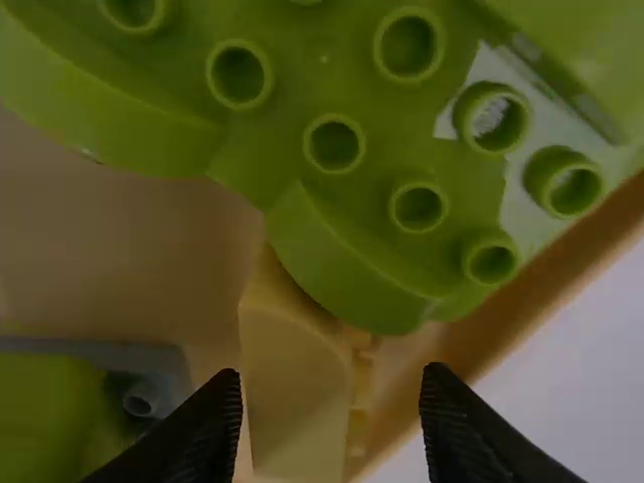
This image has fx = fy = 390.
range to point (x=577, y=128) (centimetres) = 5.5
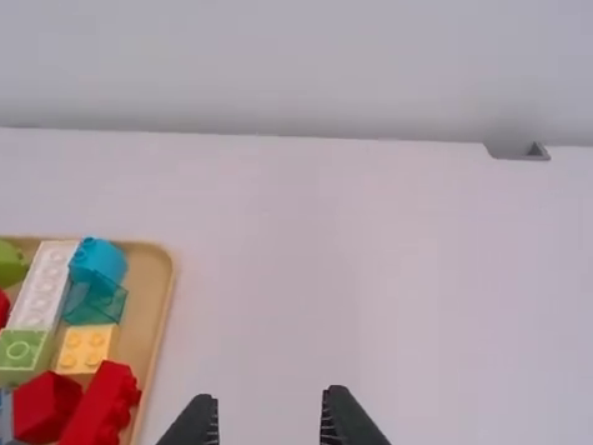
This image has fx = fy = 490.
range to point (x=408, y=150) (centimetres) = 55.5
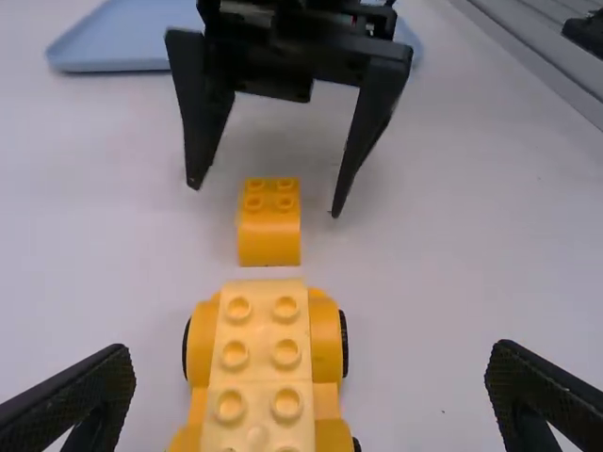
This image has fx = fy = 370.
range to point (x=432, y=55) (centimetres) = 40.6
